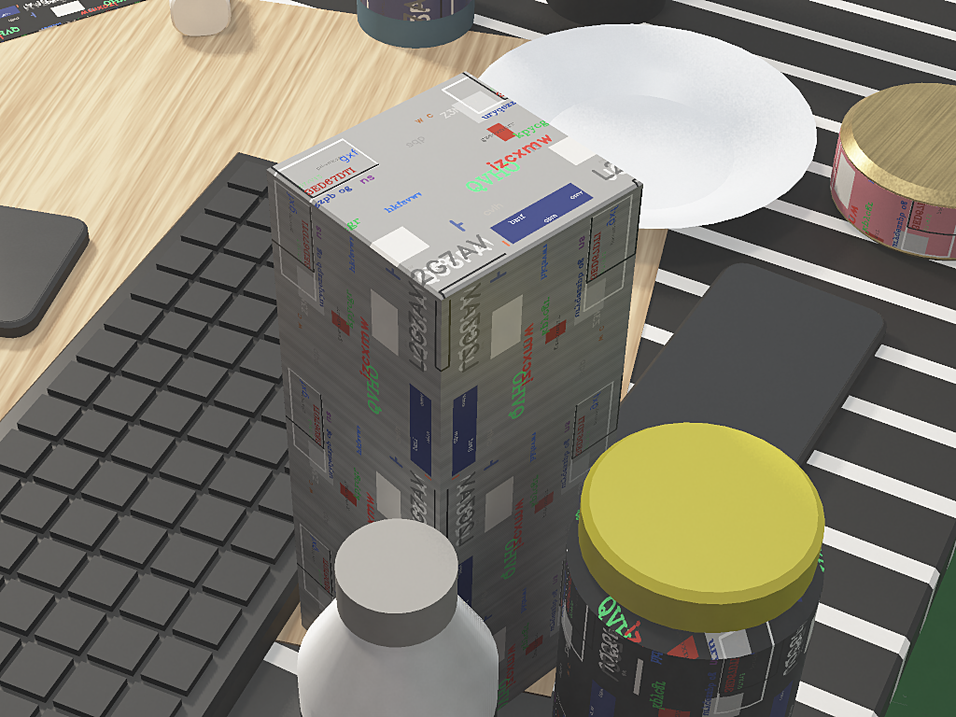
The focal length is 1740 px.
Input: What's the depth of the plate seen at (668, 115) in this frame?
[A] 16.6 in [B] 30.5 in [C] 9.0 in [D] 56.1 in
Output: B
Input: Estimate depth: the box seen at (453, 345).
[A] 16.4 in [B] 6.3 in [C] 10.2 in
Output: A
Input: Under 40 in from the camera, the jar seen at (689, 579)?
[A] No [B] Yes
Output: B
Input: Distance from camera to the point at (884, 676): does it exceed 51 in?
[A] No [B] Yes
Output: A
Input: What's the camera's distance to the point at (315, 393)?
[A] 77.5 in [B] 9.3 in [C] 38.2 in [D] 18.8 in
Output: D
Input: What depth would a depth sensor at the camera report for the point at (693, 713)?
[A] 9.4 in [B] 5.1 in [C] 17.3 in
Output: C
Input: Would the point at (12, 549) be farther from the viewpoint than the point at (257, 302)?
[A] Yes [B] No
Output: B
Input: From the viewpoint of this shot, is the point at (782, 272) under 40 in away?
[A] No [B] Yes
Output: B
